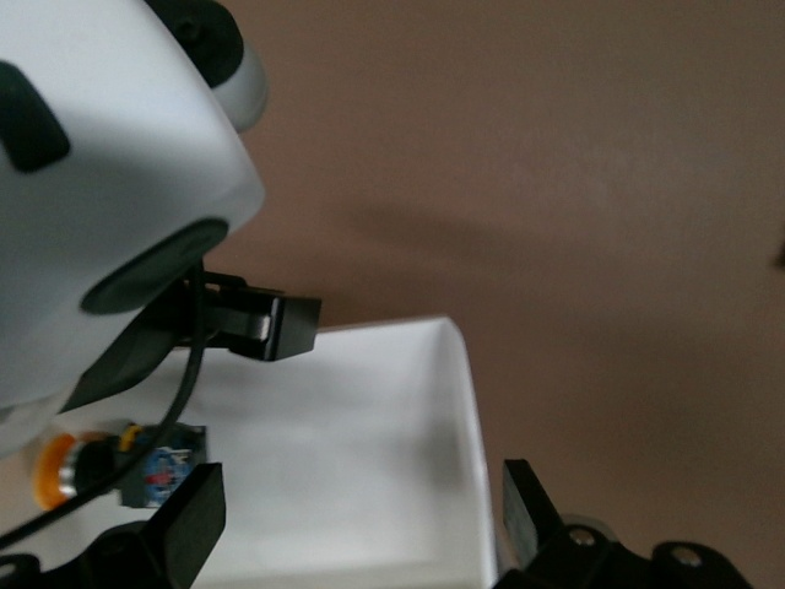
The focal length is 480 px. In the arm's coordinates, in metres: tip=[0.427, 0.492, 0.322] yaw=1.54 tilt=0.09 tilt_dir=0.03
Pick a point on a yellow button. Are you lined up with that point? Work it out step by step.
Yellow button: pixel (76, 468)
Going straight down, the gripper lands at: (373, 365)
Gap right in the picture ≈ -0.154 m
Gap up in the picture ≈ -0.044 m
Picture right, in the arm's axes = (cos(yaw), sin(yaw)) = (cos(1.54), sin(1.54)) = (0.031, 1.000)
Picture up, in the arm's axes = (-sin(yaw), cos(yaw)) = (-1.000, 0.031)
Move = gap right × picture right + gap up × picture up = -0.154 × (0.031, 1.000) + (-0.044) × (-1.000, 0.031) = (0.039, -0.155) m
Target = tip + move = (0.427, 0.492) + (0.039, -0.155) = (0.466, 0.337) m
Distance to move = √(0.039² + (-0.155)²) = 0.160 m
Lined up (within 0.02 m)? 0.160 ≥ 0.02, so no
